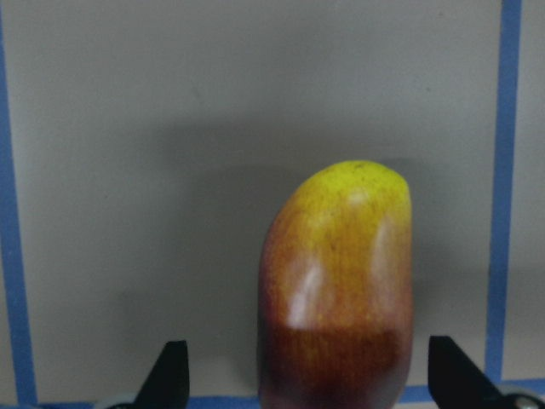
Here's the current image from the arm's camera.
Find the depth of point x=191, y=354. 19.6 centimetres
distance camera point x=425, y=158 18.9 centimetres
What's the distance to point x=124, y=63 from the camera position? 17.7 centimetres
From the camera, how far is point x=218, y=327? 19.5 centimetres
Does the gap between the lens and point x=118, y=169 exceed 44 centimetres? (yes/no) no
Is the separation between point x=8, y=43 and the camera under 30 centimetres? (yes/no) yes
